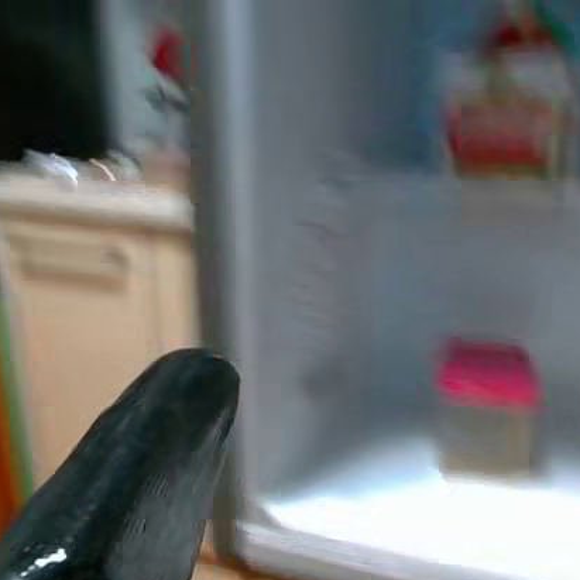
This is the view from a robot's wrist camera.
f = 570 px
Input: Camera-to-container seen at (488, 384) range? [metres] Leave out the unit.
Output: 0.386
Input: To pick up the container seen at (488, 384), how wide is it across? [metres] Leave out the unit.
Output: 0.067
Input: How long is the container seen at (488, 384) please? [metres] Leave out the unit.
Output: 0.098
